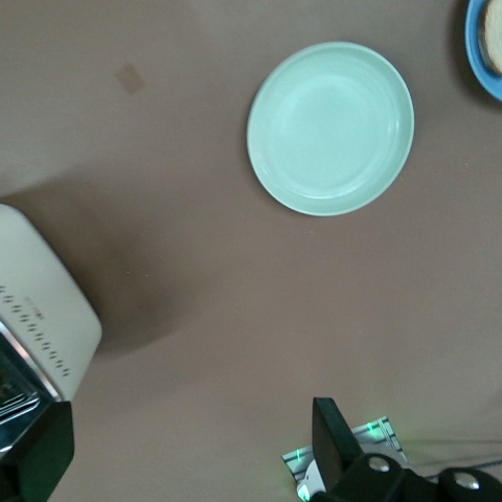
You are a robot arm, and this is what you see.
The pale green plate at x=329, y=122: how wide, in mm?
Roughly 199 mm.
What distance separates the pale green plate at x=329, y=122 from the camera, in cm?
The depth is 49.3 cm.
